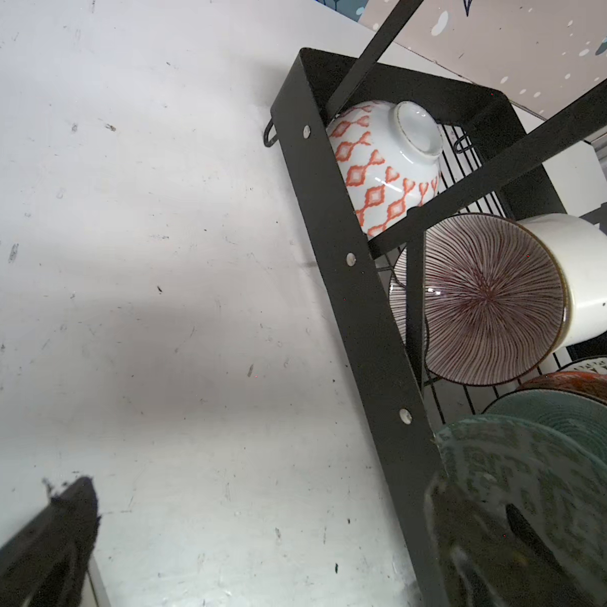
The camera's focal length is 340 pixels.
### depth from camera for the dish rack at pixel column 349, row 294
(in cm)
21.9 centimetres

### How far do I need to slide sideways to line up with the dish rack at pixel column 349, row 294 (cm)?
6.0 centimetres right

